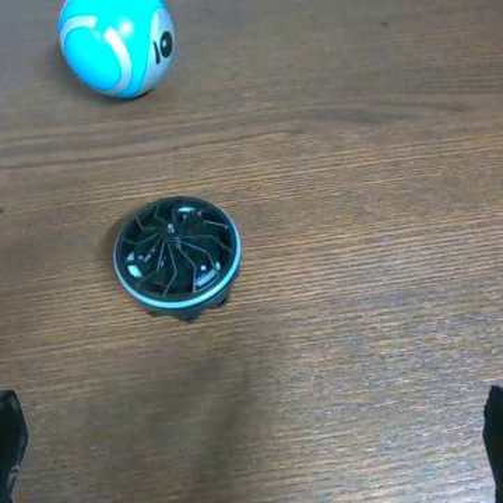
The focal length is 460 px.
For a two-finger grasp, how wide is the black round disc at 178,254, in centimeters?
Maybe 5.2 centimeters.
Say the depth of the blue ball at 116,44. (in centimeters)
Maybe 22.1 centimeters.
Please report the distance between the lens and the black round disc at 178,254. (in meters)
Around 0.185 meters.
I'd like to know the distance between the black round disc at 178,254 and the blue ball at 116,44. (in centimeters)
roughly 11.5 centimeters
